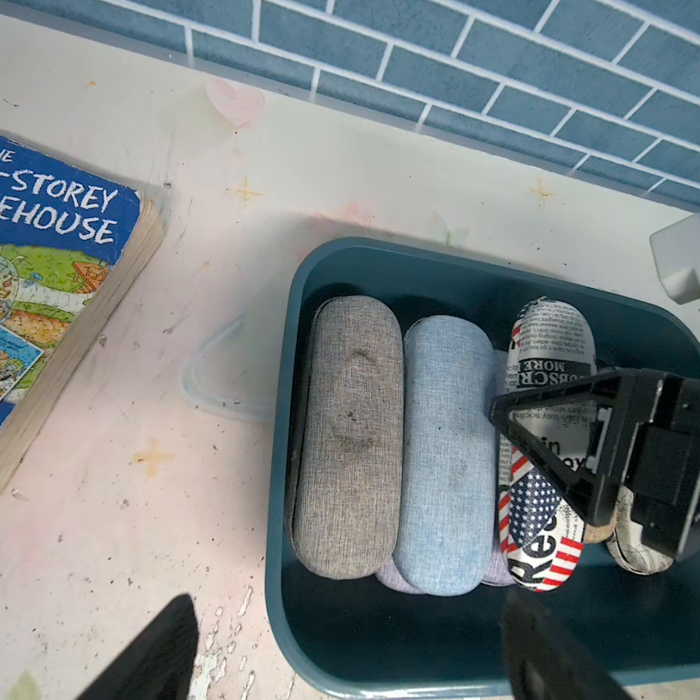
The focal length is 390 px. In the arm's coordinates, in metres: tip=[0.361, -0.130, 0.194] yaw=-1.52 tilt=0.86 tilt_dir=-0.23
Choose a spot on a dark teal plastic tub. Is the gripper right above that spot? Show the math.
Dark teal plastic tub: at (683, 623)
Going straight down, the gripper lands at: (283, 558)
Offset right in the picture ≈ 0.301 m
Offset up in the picture ≈ -0.050 m
Picture right, in the arm's axes = (cos(yaw), sin(yaw)) = (cos(-1.52), sin(-1.52)) = (0.051, -0.999)
Picture up, in the arm's axes = (-sin(yaw), cos(yaw)) = (0.999, 0.051)
Move = offset right * picture right + offset up * picture up = 0.301 * (0.051, -0.999) + (-0.050) * (0.999, 0.051) = (-0.035, -0.303) m
Goal = tip + move = (0.361, -0.130) + (-0.035, -0.303) = (0.326, -0.433) m
Distance to move = sqrt((-0.035)^2 + (-0.303)^2) = 0.305 m
Lined up (within 0.02 m)? 0.305 >= 0.02, so no
